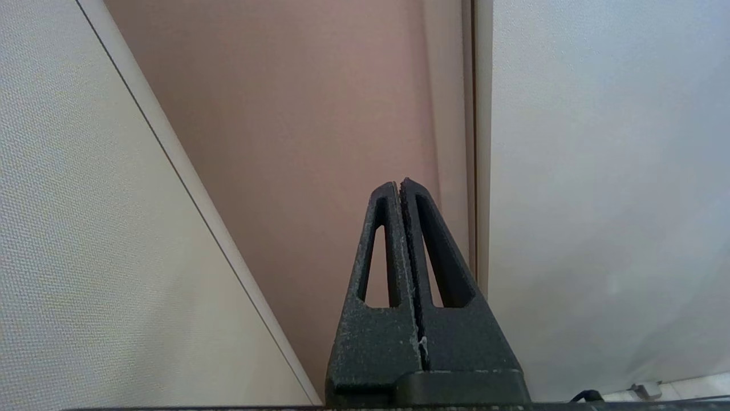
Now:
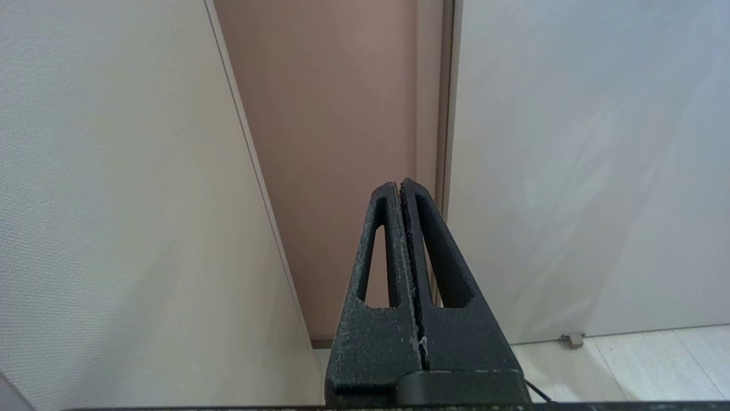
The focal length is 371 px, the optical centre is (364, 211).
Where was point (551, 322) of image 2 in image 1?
[618, 371]
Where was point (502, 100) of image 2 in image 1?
[547, 137]
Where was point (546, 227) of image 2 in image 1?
[610, 275]
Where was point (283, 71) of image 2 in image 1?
[258, 131]
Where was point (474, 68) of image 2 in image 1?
[507, 103]
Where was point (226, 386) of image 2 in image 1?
out of view
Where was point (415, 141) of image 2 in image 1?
[436, 194]
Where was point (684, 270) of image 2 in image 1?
out of view
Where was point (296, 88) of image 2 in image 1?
[278, 149]
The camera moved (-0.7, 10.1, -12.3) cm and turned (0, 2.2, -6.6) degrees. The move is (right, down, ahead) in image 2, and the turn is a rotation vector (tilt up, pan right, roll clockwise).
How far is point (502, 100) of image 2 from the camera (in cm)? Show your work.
In image 1: (547, 137)
Lens distortion: small
Without the rotation = (547, 137) rotated by (0, -2.2, 6.6) degrees = (537, 159)
Parallax in y = 159 - 100 = 59 px
Pixels from centre = 159 - 211 = -52 px
Depth = (focal length * move down - pixels from centre * move ahead) / parallax = (371 * 10.1 - (-52) * (-12.3)) / 59 = (3747.1 - 639.6) / 59 = 3107.5 / 59 = 52.7 cm
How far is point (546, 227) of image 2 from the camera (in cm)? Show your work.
In image 1: (610, 275)
Lens distortion: small
Without the rotation = (610, 275) rotated by (0, -2.2, 6.6) degrees = (581, 300)
Parallax in y = 300 - 227 = 73 px
Pixels from centre = 300 - 211 = 89 px
Depth = (focal length * move down - pixels from centre * move ahead) / parallax = (371 * 10.1 - 89 * (-12.3)) / 73 = (3747.1 - (-1094.7)) / 73 = 4841.8 / 73 = 66.3 cm
